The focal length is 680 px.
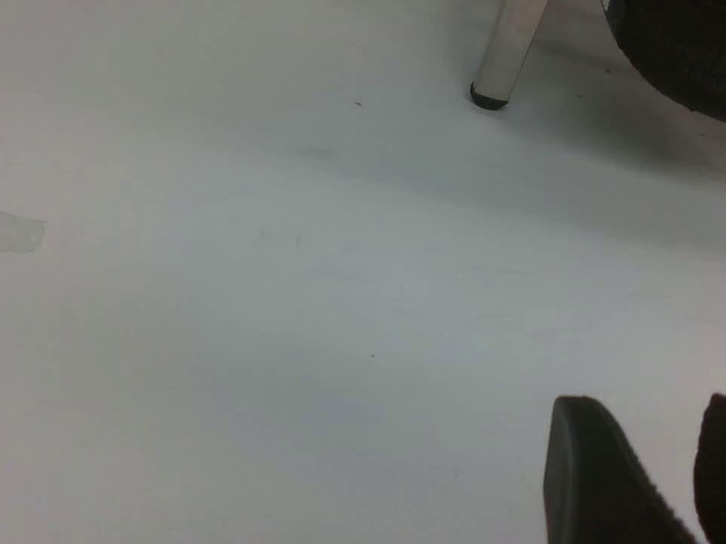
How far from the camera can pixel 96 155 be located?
12.06 inches

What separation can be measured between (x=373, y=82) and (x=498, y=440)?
9.29 inches

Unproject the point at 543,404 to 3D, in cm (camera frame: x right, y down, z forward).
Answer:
(7.0, 5.2, 26.3)

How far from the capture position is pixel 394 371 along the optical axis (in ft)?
0.850

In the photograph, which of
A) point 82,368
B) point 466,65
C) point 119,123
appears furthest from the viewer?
point 466,65

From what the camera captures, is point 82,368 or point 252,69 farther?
point 252,69

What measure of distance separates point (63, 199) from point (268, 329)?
10.2 cm

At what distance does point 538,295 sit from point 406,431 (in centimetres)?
10.2

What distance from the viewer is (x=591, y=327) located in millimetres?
299

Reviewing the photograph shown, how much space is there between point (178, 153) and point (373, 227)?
0.096 m

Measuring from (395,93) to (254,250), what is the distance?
161 mm

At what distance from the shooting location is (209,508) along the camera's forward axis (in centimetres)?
20.8

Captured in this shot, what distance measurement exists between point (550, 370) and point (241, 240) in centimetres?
13.9

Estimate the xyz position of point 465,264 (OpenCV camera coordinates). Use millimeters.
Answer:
(47, -4, 309)

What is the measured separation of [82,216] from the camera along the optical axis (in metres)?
0.279

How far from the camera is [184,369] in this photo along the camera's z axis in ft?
0.788

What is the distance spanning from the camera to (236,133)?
33.9 centimetres

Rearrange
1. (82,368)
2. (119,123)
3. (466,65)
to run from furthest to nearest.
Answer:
(466,65)
(119,123)
(82,368)

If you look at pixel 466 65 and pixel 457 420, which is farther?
pixel 466 65

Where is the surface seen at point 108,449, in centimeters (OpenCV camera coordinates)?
(-7.8, 5.5, 21.4)

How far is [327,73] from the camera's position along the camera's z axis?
39.8cm

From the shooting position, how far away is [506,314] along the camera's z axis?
29.3cm

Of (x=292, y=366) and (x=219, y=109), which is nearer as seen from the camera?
(x=292, y=366)
